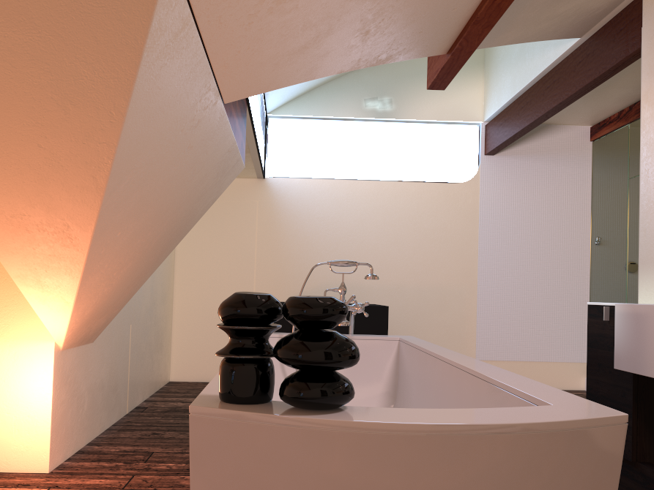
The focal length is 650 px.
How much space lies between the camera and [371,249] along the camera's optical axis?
6.08 meters

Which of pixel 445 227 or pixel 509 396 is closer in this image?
pixel 509 396

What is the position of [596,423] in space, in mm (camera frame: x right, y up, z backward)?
(477, -317, -1147)

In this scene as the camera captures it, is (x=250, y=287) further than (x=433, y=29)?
Yes

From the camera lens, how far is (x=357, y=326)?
4.91 metres

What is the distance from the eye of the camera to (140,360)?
15.4 feet

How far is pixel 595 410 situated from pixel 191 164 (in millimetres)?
1880

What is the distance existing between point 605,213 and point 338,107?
262 centimetres

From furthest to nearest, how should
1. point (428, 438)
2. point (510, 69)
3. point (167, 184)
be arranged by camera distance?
point (510, 69)
point (167, 184)
point (428, 438)

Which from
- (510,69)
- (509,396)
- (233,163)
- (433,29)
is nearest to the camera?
(509,396)

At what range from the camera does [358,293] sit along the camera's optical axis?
6.04m

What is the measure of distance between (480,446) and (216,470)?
1.52 ft

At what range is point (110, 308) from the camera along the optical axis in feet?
10.7

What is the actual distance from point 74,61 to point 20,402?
6.31 feet

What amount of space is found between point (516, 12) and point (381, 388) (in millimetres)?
1888

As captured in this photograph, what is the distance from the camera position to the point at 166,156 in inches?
89.9

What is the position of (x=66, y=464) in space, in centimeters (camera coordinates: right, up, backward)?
(-126, -106, -306)

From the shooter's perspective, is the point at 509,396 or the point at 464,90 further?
the point at 464,90

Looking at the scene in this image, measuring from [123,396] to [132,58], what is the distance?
3120 millimetres

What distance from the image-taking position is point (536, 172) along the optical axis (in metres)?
6.24

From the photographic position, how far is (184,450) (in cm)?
339

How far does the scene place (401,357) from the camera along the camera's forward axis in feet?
9.91

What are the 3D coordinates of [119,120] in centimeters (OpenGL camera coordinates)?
(-56, 34, -176)
